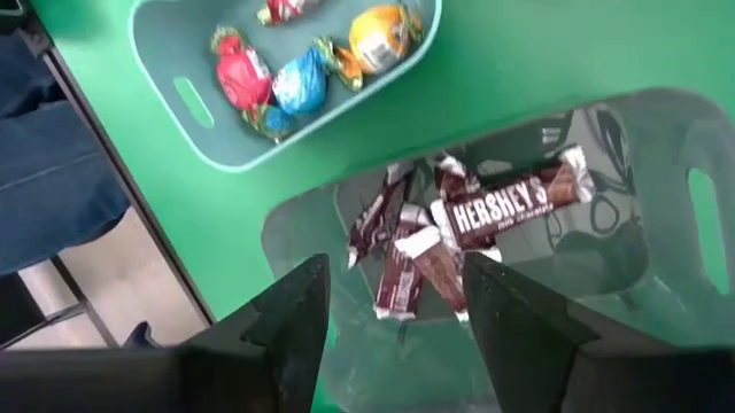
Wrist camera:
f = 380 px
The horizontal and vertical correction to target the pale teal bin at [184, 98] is 12.2 cm to the left and 3.7 cm up.
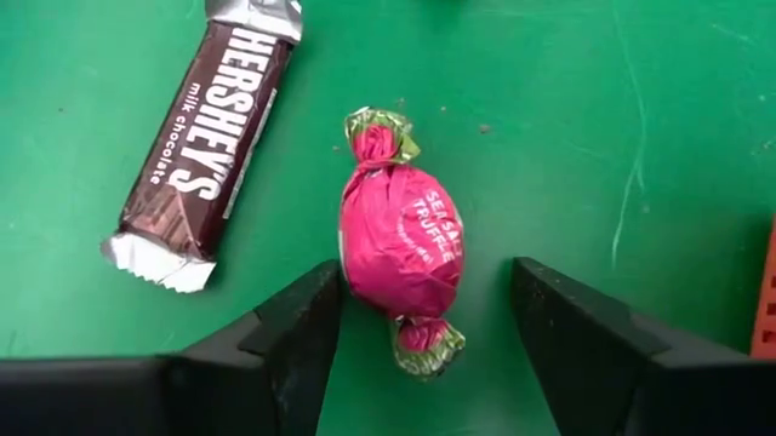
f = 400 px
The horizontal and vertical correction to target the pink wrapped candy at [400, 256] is 0.7 cm to the left and 1.8 cm up.
